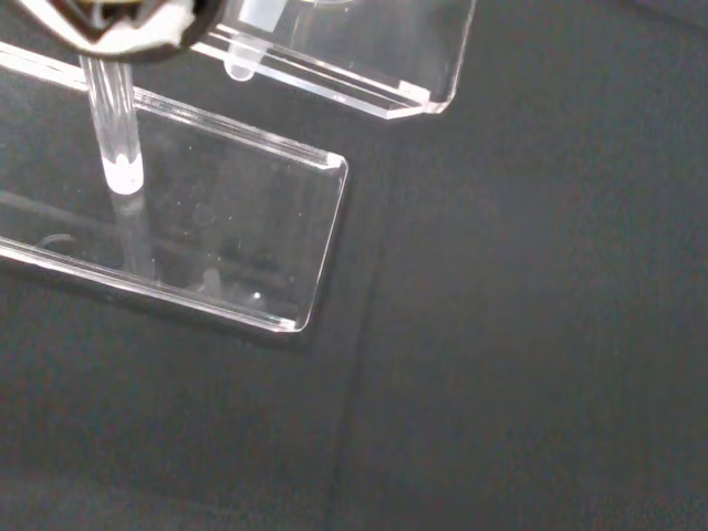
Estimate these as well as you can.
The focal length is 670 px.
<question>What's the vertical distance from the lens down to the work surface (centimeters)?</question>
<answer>31.0 centimetres</answer>
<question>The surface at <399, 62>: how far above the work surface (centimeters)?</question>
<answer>18.7 centimetres</answer>
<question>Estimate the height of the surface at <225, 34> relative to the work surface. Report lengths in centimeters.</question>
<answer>18.5 centimetres</answer>
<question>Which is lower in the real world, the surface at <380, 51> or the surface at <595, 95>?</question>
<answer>the surface at <595, 95></answer>
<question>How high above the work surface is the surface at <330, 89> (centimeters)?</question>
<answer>18.2 centimetres</answer>
